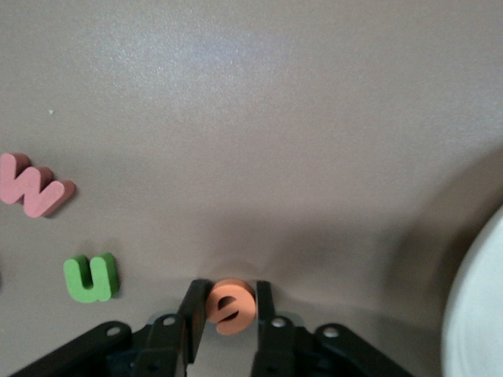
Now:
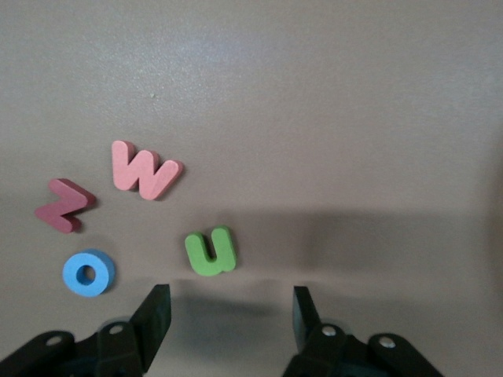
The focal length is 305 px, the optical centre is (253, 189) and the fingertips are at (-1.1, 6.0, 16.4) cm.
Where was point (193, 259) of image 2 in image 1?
[69, 284]
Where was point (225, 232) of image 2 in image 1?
[103, 261]
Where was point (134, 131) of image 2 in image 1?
[29, 145]
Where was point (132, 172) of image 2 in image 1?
[18, 187]
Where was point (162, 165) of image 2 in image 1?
[48, 185]
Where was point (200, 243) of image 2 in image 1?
[78, 268]
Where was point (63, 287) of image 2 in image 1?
out of view
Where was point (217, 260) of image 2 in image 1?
[93, 288]
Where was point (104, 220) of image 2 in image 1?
out of view
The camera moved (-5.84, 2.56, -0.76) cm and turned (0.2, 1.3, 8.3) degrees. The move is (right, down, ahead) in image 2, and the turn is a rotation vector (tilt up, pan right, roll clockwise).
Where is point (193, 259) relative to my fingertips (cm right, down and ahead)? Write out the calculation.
Same point in image 1: (69, 284)
Lens distortion: small
Without the rotation = (69, 284) rotated by (-0.2, -1.3, -8.3) degrees = (75, 313)
Parallax in x = 75 - 193 = -118 px
Pixels from centre = 75 - 253 = -178 px
Depth = (focal length × move right - pixels from centre × move ahead) / parallax = (305 × (-5.84) - (-178) × (-0.76)) / (-118) = (-1781.2 - 135.28) / (-118) = -1916.48 / (-118) = 16.2 cm
Right of the camera = (x - centre x) × depth / focal length = (193 - 253) × 16.2 / 305 = -3.2 cm
Down from the camera = (y - centre y) × depth / focal length = (259 - 189) × 16.2 / 305 = 3.7 cm
From the fingertips = (right, down, depth) - fingertips = (-3.2, 3.7, 16.2) - (-1.1, 6.0, 16.4) = (-2.1, -2.3, -0.2) cm
Would the fingertips close on that exact spot? no
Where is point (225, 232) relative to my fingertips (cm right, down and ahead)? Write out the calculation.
Same point in image 1: (103, 261)
Lens distortion: small
Without the rotation = (103, 261) rotated by (-0.2, -1.3, -8.3) degrees = (106, 285)
Parallax in x = 106 - 225 = -119 px
Pixels from centre = 106 - 253 = -147 px
Depth = (focal length × move right - pixels from centre × move ahead) / parallax = (305 × (-5.84) - (-147) × (-0.76)) / (-119) = (-1781.2 - 111.72) / (-119) = -1892.92 / (-119) = 15.9 cm
Right of the camera = (x - centre x) × depth / focal length = (225 - 253) × 15.9 / 305 = -1.5 cm
Down from the camera = (y - centre y) × depth / focal length = (232 - 189) × 15.9 / 305 = 2.2 cm
From the fingertips = (right, down, depth) - fingertips = (-1.5, 2.2, 15.9) - (-1.1, 6.0, 16.4) = (-0.4, -3.8, -0.5) cm
Would the fingertips close on that exact spot? no
